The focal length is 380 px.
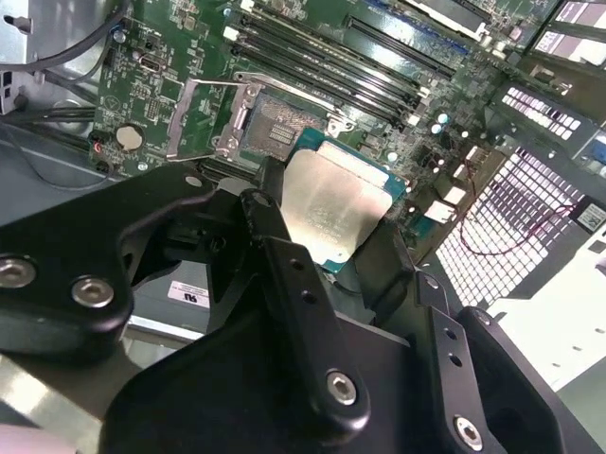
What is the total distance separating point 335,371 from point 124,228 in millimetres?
50

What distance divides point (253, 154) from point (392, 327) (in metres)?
0.234

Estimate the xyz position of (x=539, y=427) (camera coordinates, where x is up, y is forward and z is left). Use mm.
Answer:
(-46, 84, -54)

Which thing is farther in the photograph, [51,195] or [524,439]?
[51,195]

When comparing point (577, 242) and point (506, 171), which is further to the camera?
point (506, 171)

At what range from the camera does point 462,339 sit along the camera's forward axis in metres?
0.093

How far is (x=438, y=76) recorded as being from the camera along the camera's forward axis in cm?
28.7

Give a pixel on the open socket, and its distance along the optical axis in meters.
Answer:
[284,123], 0.304 meters

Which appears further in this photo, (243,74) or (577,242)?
(243,74)

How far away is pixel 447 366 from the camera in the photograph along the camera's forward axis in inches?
3.16

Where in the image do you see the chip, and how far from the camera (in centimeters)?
(336, 207), 14.4 centimeters

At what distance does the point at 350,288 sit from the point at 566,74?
22.3 centimetres

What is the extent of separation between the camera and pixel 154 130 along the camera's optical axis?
0.305 metres

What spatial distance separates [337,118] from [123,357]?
27.1cm

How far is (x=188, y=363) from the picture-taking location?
0.063m

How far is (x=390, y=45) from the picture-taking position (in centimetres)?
27.5

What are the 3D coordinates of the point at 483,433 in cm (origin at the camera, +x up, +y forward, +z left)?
(-3.8, 6.8, -3.3)

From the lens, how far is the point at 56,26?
10.75 inches

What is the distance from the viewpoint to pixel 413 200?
350 mm
